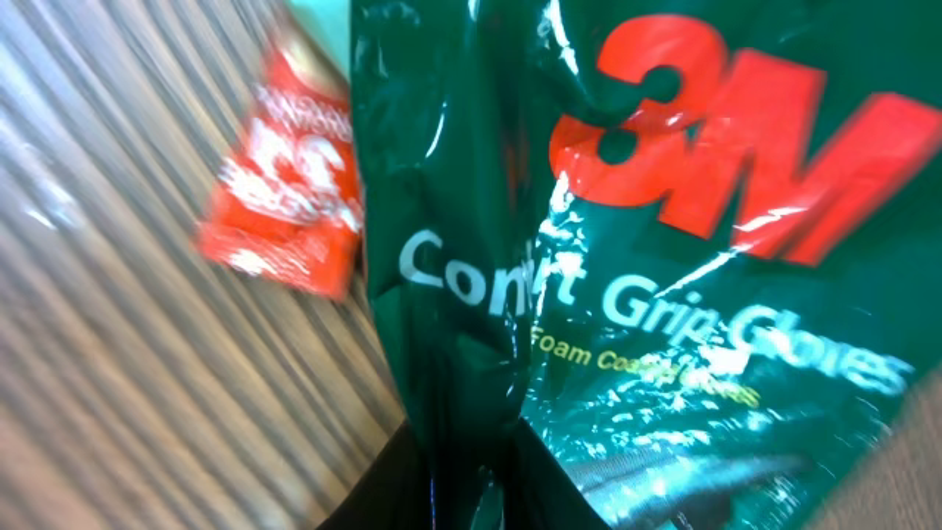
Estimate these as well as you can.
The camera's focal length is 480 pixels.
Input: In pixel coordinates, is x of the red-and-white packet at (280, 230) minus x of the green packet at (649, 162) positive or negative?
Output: Negative.
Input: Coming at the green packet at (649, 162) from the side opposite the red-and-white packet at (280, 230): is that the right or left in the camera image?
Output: Right.
